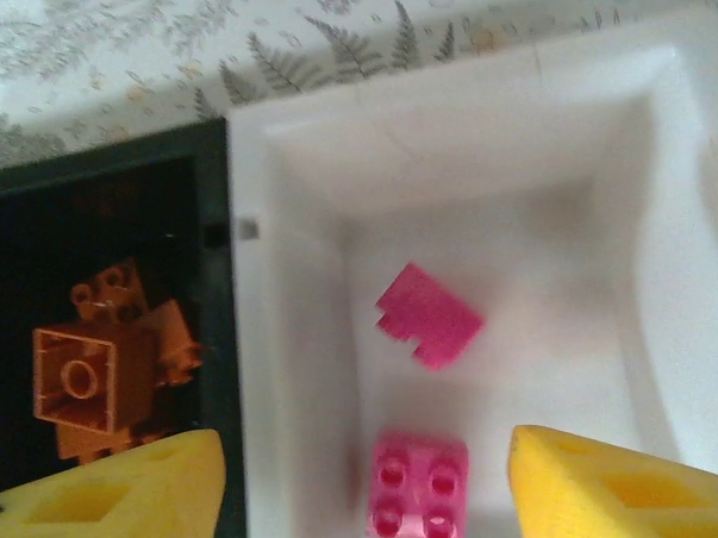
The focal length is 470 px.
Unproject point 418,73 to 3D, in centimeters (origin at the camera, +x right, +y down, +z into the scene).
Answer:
(1.5, -5.0, 11.8)

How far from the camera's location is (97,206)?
15.7 cm

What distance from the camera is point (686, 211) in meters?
0.11

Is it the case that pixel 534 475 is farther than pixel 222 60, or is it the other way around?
pixel 222 60

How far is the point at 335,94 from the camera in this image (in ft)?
0.40

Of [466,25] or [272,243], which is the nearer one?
[272,243]

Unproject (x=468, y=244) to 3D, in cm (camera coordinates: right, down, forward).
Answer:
(4.3, -1.0, 18.4)

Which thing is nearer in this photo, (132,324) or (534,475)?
(534,475)

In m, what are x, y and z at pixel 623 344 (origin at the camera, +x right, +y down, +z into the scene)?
(0.094, 0.027, 0.164)

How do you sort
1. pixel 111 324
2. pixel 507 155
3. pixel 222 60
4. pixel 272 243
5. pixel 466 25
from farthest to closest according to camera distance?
pixel 222 60
pixel 466 25
pixel 111 324
pixel 507 155
pixel 272 243

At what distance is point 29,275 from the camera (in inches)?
7.13

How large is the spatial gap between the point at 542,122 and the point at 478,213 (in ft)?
0.19

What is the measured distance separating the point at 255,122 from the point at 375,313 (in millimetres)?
90

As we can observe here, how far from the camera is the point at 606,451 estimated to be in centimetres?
7.6

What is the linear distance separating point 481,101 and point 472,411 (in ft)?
0.36

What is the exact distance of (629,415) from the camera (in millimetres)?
161

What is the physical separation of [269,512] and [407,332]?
69mm

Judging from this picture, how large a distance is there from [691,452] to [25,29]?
14.39 inches

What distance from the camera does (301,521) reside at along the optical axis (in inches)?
4.39

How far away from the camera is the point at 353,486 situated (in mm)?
159

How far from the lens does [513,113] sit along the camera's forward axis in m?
0.13

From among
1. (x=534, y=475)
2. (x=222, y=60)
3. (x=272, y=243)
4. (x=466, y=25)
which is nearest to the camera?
(x=534, y=475)

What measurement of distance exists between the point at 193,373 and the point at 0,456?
6.9 cm
